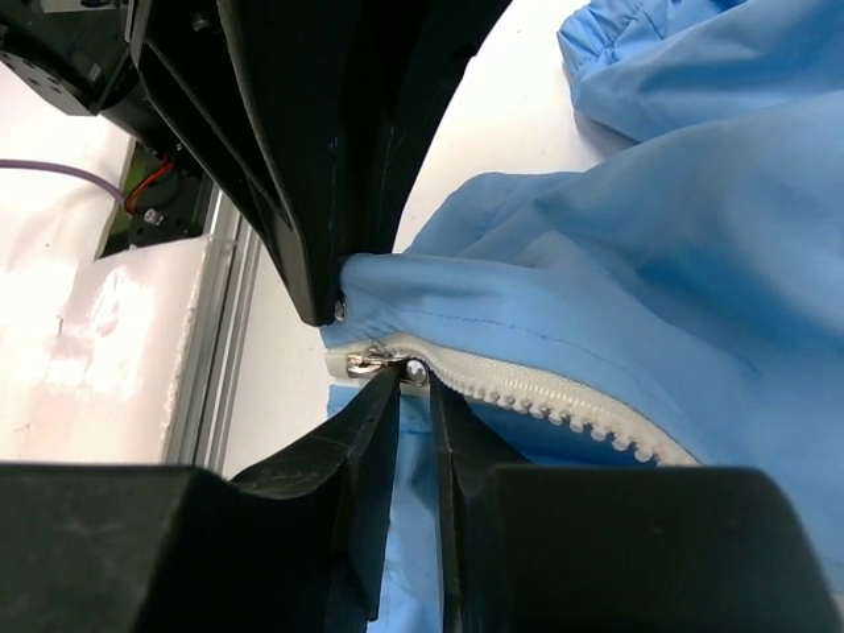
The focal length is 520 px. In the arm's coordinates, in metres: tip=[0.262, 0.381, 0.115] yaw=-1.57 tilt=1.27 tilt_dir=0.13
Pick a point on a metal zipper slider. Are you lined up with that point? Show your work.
Metal zipper slider: pixel (361, 363)
Going straight down, the gripper lands at: (413, 379)
Error right in the image ≈ -0.014 m
Error up in the image ≈ 0.005 m
Image right, in the arm's axes = (cos(yaw), sin(yaw)) = (cos(-1.57), sin(-1.57)) = (0.001, -1.000)
Image up, in the arm's axes = (-sin(yaw), cos(yaw)) = (1.000, 0.001)
Move = error right × image right + error up × image up = -0.014 × (0.001, -1.000) + 0.005 × (1.000, 0.001) = (0.005, 0.014) m
Goal = tip + move = (0.262, 0.381) + (0.005, 0.014) = (0.267, 0.395) m
Length of the move = √(0.005² + 0.014²) = 0.015 m
Lined up (within 0.02 m)? 0.015 < 0.02, so yes
